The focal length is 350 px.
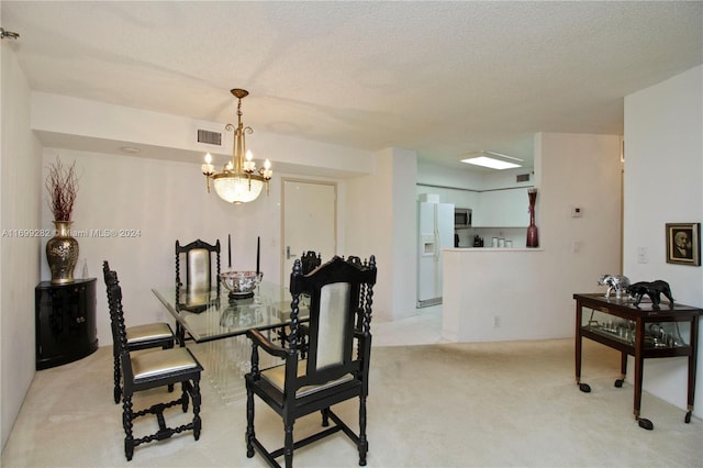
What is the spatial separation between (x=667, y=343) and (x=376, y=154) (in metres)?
3.85

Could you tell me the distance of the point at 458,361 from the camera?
3430 millimetres

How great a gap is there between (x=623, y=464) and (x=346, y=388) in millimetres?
1598

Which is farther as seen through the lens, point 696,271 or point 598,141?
point 598,141

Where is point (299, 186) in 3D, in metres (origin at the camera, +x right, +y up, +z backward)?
(-0.78, 0.71, -5.22)

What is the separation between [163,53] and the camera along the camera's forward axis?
231 cm

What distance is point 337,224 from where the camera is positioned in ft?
18.6

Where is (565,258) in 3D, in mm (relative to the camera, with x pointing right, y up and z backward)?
(2530, -293, -4141)

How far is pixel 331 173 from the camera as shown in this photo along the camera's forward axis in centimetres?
514

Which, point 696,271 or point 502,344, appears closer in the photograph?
point 696,271

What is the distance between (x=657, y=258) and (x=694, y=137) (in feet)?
3.02

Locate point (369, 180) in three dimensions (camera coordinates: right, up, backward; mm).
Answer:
(276, 810, -5316)

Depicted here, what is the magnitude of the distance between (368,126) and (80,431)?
11.7 feet

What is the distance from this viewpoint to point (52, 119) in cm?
300

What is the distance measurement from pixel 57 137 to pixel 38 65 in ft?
2.92

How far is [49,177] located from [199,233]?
1.52 m

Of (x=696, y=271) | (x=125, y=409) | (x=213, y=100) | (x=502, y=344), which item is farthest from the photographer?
(x=502, y=344)

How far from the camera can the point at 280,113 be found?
11.5 feet

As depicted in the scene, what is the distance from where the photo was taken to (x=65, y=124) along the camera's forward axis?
305cm

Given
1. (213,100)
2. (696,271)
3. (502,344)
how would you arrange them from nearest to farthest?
(696,271) < (213,100) < (502,344)

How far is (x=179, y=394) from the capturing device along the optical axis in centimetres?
272

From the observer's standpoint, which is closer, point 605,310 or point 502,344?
point 605,310

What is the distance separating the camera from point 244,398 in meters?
2.67
